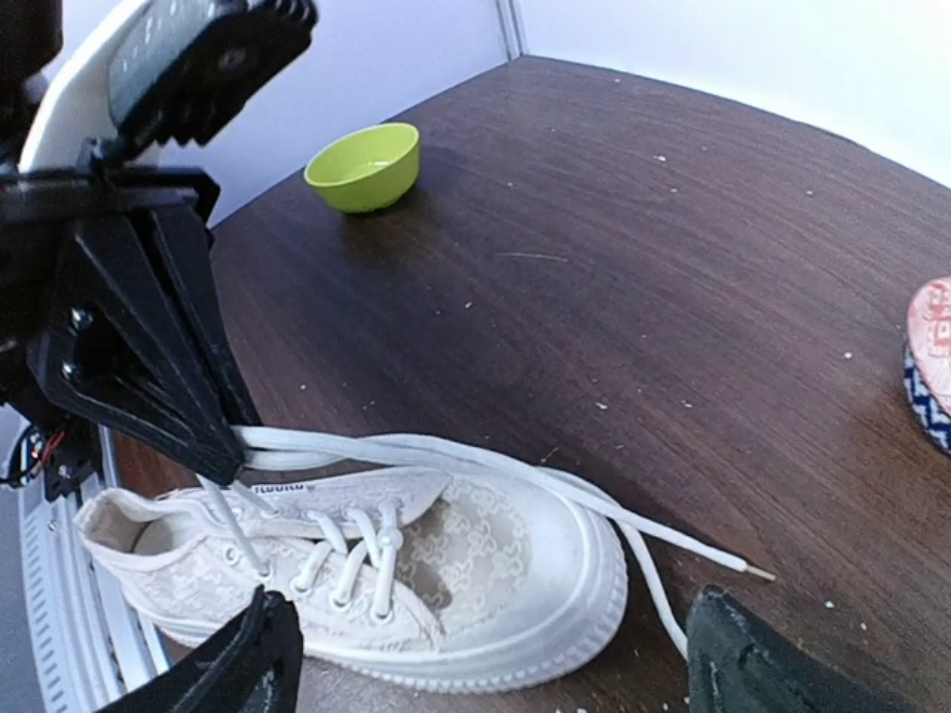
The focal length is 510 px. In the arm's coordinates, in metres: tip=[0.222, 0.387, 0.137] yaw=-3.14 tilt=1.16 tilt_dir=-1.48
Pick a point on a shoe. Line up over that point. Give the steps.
Shoe: at (448, 580)
Spot straight below the gripper: (539, 668)
Gap right in the image ≈ -0.032 m
Gap up in the image ≈ 0.034 m
Image right, in the arm's axes = (cos(yaw), sin(yaw)) = (cos(-3.14), sin(-3.14)) = (-1.000, -0.002)
Image up, in the arm's axes = (-sin(yaw), cos(yaw)) = (0.002, -1.000)
Move = gap right × image right + gap up × image up = -0.032 × (-1.000, -0.002) + 0.034 × (0.002, -1.000) = (0.032, -0.034) m
Target = tip + move = (0.222, 0.387) + (0.032, -0.034) = (0.254, 0.353) m
Distance to move = √(0.032² + (-0.034)²) = 0.047 m
Already lined up (within 0.02 m)? 0.047 ≥ 0.02, so no
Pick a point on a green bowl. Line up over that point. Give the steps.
Green bowl: at (348, 186)
Spot straight below the gripper: (539, 668)
Gap right in the image ≈ -0.131 m
Gap up in the image ≈ 0.353 m
Image right, in the arm's axes = (cos(yaw), sin(yaw)) = (cos(-3.14), sin(-3.14)) = (-1.000, -0.002)
Image up, in the arm's axes = (-sin(yaw), cos(yaw)) = (0.002, -1.000)
Move = gap right × image right + gap up × image up = -0.131 × (-1.000, -0.002) + 0.353 × (0.002, -1.000) = (0.132, -0.353) m
Target = tip + move = (0.222, 0.387) + (0.132, -0.353) = (0.354, 0.034) m
Distance to move = √(0.132² + (-0.353)²) = 0.377 m
Already lined up (within 0.02 m)? 0.377 ≥ 0.02, so no
